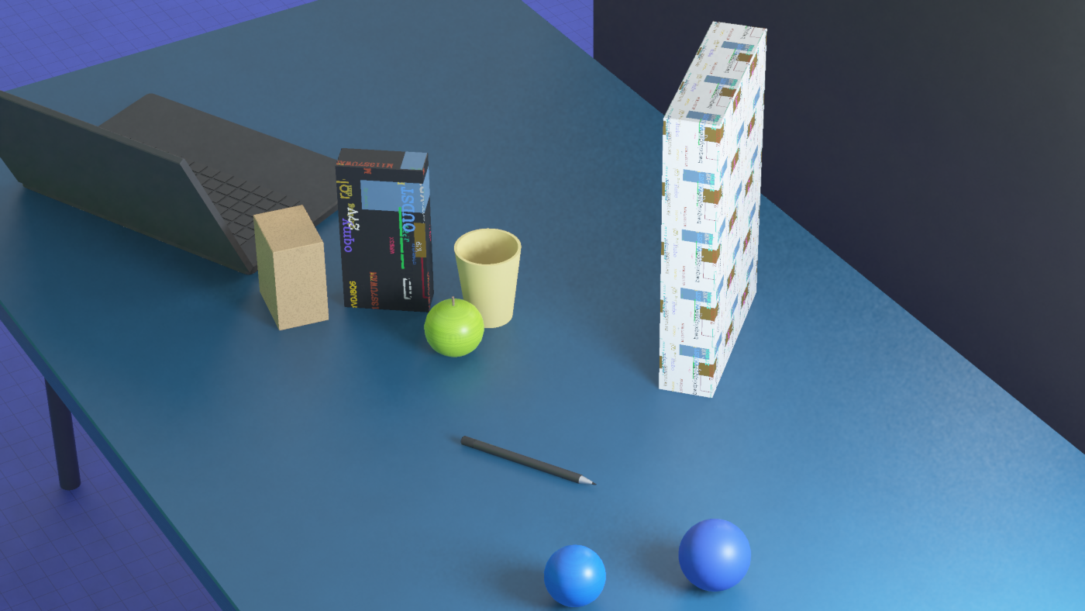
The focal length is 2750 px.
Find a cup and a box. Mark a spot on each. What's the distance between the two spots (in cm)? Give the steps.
Cup: pixel (489, 273), depth ≈ 283.7 cm
Box: pixel (291, 267), depth ≈ 284.9 cm
Offset across the image ≈ 20.6 cm
Depth offset = 284.9 - 283.7 = 1.2 cm
Straight-line distance = √(offset across the image² + depth offset²) = √(20.6² + 1.2²) = 20.6 cm
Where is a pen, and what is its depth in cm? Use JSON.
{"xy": [525, 460], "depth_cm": 269.2}
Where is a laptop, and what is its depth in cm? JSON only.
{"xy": [165, 179], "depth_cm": 285.7}
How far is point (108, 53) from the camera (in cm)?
458.2
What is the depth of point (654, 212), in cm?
306.6
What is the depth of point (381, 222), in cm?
285.3
